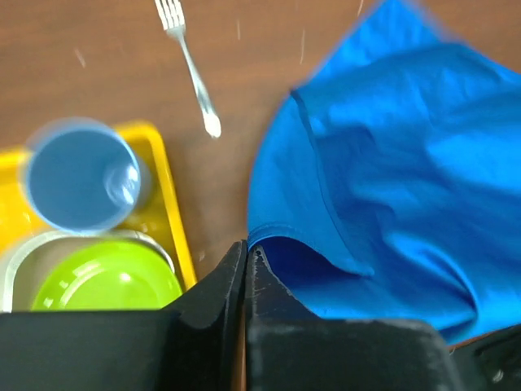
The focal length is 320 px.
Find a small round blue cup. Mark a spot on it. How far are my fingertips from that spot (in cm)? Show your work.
Where the fingertips would meet: pixel (248, 250), depth ≈ 14.8 cm
Small round blue cup: pixel (85, 179), depth ≈ 32.6 cm
Ahead = object depth − fingertip depth = 32.6 − 14.8 = 17.8 cm
Right of the fingertips ≈ -17.8 cm
Down from the fingertips ≈ -4.4 cm
Distance = √(ahead² + right² + down²) = √(17.8² + (-17.8)² + (-4.4)²) = 25.6 cm
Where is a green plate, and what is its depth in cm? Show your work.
Pixel: (112, 274)
Opposite edges: (49, 275), (173, 273)
Span in pixels = √((173 − 49)² + (275 − 273)²) = 124 px
True span ≈ 12.1 cm
Distance = focal length × true span ÷ span in pixels = 320 × 12.1 ÷ 124 = 31.2 cm
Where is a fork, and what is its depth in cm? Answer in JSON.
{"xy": [177, 24], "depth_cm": 38.9}
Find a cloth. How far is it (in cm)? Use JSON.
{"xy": [384, 203], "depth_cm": 36.6}
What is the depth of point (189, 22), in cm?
39.1
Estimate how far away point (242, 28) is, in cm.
40.0
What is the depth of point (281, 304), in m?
0.080
